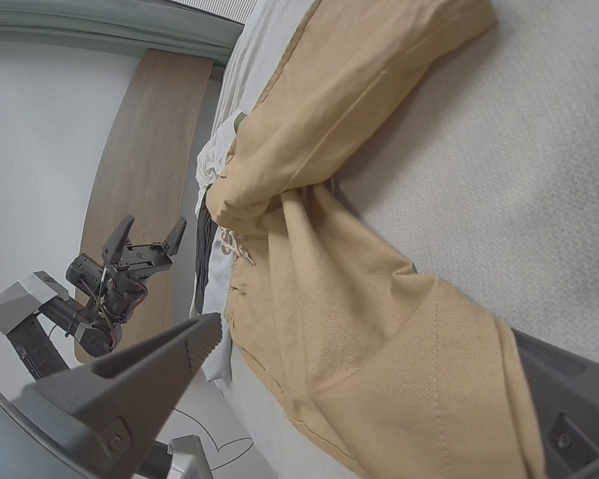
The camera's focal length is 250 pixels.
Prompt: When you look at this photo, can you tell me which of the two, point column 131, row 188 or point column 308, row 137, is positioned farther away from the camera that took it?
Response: point column 131, row 188

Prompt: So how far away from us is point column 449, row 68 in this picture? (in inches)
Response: 3.6

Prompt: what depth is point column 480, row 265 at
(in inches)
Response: 3.4

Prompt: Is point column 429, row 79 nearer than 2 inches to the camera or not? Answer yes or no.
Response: no

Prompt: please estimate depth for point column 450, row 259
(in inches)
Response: 3.9

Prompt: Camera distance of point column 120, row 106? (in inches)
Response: 38.8

